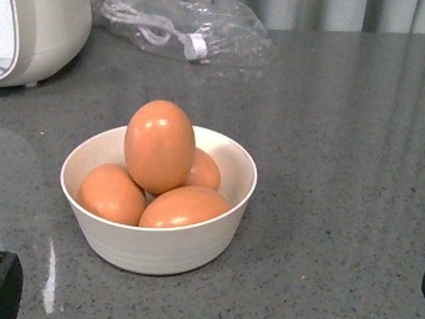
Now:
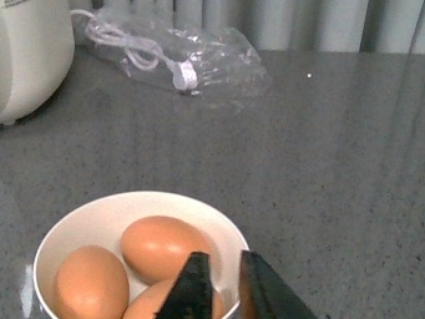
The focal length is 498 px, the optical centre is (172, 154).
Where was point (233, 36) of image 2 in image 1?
[241, 10]
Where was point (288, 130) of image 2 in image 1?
[293, 92]
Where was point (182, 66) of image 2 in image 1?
[193, 37]
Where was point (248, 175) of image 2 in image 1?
[255, 126]
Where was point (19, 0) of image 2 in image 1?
out of view
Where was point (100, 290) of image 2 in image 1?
[120, 192]
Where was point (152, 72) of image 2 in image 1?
[164, 46]
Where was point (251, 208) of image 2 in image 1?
[257, 151]
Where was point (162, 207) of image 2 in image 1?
hidden
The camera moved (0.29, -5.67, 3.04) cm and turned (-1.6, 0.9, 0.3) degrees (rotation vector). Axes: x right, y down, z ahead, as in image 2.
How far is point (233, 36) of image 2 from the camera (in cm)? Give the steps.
Same point in image 1: (241, 10)
Lens distortion: small
Corrected for the turn = (241, 10) rotated by (1.6, -0.9, -0.3) degrees = (233, -5)
Shift in y = -5 − 36 = -41 px
Pixels from centre = -5 − 154 = -159 px
Depth = (focal length × move down − pixels from centre × move ahead) ÷ shift = (498 × (-5.67) − (-159) × 3.04) ÷ (-41) = (-2823.66 − (-483.36)) ÷ (-41) = -2340.3 ÷ (-41) = 57.1 cm
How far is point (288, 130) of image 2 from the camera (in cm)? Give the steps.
Same point in image 1: (293, 92)
Lens distortion: small
Corrected for the turn = (293, 92) rotated by (1.6, -0.9, -0.3) degrees = (285, 77)
Shift in y = 77 − 130 = -53 px
Pixels from centre = 77 − 154 = -77 px
Depth = (focal length × move down − pixels from centre × move ahead) ÷ shift = (498 × (-5.67) − (-77) × 3.04) ÷ (-53) = (-2823.66 − (-234.08)) ÷ (-53) = -2589.58 ÷ (-53) = 48.9 cm
